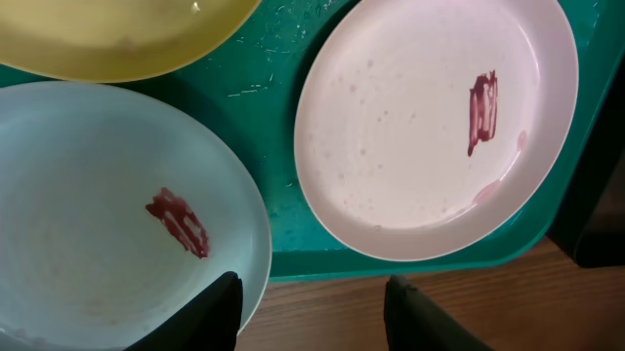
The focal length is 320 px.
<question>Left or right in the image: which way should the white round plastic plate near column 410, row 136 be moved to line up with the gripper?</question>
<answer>left</answer>
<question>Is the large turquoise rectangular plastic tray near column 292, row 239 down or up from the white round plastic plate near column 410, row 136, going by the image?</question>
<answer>down</answer>
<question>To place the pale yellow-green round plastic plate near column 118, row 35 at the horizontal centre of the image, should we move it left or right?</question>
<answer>right</answer>
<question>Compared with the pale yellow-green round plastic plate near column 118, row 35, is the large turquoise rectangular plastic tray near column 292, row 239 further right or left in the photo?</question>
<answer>right</answer>
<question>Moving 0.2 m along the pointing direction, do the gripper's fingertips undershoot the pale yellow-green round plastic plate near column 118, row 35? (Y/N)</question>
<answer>N</answer>
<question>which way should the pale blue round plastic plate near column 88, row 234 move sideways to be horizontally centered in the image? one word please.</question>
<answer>right</answer>
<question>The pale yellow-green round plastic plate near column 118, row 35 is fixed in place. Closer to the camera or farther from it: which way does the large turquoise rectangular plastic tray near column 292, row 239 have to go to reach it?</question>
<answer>closer</answer>
